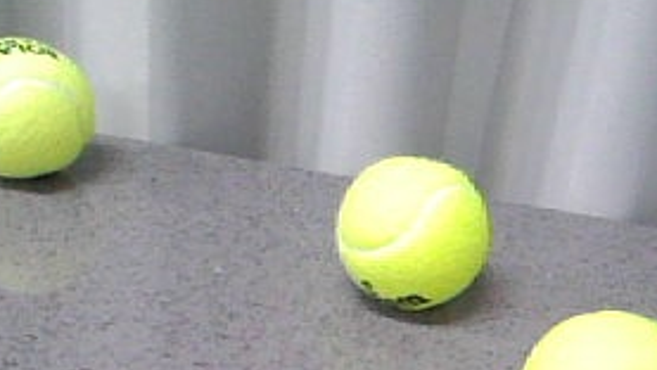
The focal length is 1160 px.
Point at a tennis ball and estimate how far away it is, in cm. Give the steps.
Pixel: (20, 100)
Opposite edges: (18, 39), (18, 176)
Size in pixels = 176 - 39 = 137 px
Actual size ≈ 6.4 cm
Depth = focal length × actual size / size in pixels = 1160 × 6.4 / 137 = 54.2 cm
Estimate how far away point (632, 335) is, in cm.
40.9
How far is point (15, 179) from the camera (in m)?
0.581
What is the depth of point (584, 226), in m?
0.628
